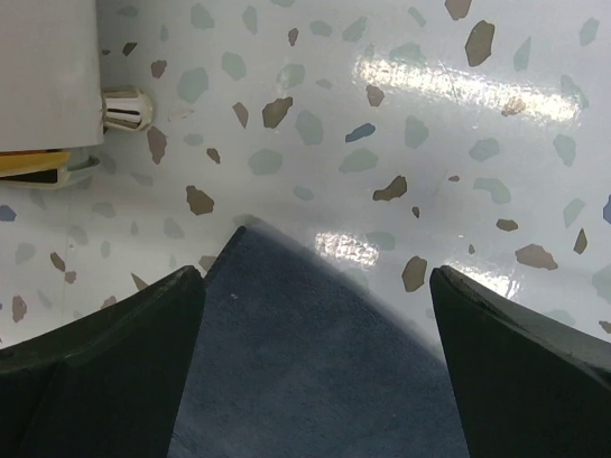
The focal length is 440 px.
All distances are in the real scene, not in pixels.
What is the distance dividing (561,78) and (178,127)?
19.7 centimetres

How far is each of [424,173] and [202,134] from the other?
0.12 m

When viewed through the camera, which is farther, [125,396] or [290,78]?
[290,78]

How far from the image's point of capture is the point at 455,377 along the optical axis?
0.13 m

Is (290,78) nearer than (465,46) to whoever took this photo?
No

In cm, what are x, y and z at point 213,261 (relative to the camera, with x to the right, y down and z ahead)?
(-5.4, 1.9, 26.4)

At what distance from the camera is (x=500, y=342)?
0.09 m

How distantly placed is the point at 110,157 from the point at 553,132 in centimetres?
24.1

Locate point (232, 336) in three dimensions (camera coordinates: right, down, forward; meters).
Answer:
(-0.042, 0.062, 0.256)

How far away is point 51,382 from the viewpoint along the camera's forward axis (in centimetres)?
6.9

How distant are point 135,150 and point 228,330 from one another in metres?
0.12

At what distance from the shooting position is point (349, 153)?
0.23m

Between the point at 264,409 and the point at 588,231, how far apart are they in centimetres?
20.3

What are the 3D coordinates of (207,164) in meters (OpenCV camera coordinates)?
(-0.055, -0.037, 0.250)

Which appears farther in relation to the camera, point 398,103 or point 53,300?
point 53,300

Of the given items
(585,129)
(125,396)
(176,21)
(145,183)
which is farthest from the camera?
(145,183)

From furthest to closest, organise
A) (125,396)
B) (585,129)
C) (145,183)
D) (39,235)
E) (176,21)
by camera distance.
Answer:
(39,235) > (145,183) > (176,21) > (585,129) > (125,396)

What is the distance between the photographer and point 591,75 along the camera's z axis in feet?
0.64

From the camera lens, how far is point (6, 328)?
0.31 meters

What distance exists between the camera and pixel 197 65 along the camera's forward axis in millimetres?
238

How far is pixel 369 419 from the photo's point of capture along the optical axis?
0.25 meters

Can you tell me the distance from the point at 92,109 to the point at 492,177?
0.604ft

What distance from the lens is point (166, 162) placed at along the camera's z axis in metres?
0.26
